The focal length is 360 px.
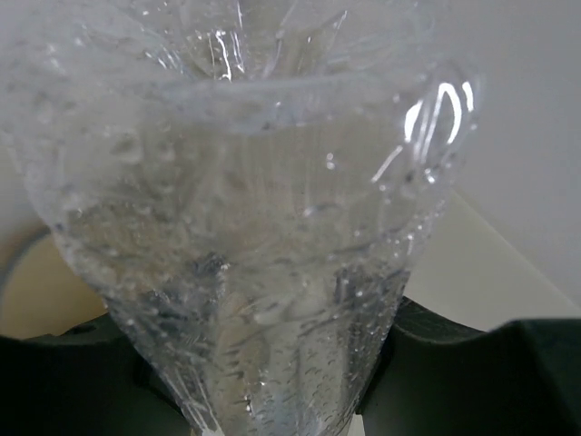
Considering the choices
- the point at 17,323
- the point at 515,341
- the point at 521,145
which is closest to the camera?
the point at 515,341

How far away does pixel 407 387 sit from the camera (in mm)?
64

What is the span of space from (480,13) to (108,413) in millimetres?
361

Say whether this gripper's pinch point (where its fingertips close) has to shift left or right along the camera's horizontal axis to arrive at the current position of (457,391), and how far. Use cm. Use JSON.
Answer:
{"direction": "right", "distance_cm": 2.9}

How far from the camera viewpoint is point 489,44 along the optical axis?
0.29 m

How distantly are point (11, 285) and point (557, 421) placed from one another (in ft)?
1.05

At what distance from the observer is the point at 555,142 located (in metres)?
0.29

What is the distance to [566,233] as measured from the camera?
29.4cm

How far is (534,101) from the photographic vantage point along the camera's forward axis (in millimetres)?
286

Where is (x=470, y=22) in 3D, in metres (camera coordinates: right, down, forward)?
(0.149, -0.168, 0.294)

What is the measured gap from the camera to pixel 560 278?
0.983 feet

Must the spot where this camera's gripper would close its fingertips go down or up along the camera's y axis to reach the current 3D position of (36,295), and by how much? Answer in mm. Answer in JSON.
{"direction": "down", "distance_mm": 39}

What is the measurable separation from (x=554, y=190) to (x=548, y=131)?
0.160 ft

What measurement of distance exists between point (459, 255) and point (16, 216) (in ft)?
1.22

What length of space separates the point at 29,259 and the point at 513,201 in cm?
40.1

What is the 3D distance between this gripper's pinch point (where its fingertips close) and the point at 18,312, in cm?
22.2

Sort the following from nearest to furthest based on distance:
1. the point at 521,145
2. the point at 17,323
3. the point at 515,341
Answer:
1. the point at 515,341
2. the point at 17,323
3. the point at 521,145

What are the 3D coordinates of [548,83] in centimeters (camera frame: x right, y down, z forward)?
(20.5, -11.2, 28.1)

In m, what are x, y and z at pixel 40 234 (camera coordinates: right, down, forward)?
(-0.210, 0.010, 0.292)

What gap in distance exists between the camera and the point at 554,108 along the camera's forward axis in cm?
28.2

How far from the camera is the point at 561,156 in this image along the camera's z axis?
286 mm

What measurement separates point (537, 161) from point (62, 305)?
410 millimetres

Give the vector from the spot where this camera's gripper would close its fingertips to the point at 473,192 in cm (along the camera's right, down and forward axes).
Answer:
(16.7, -4.4, 16.7)

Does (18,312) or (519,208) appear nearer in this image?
(18,312)

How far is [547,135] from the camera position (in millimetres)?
287

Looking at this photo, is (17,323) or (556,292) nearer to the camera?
(17,323)
